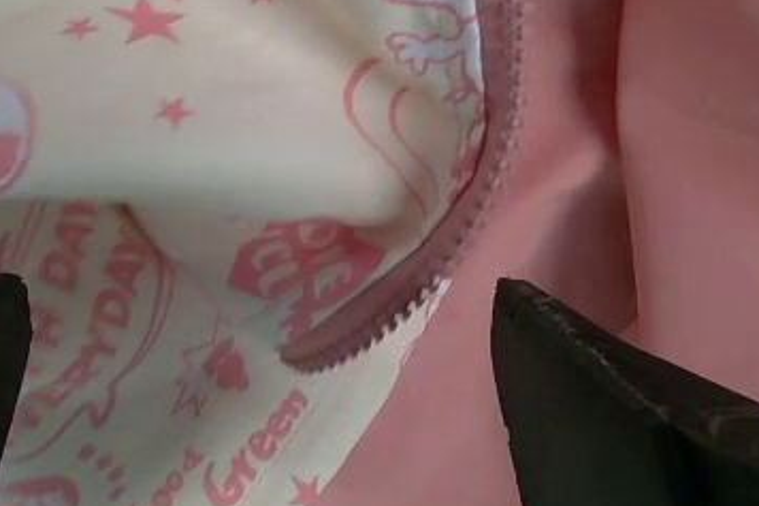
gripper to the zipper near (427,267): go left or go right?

right

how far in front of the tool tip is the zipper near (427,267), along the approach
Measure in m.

0.013m

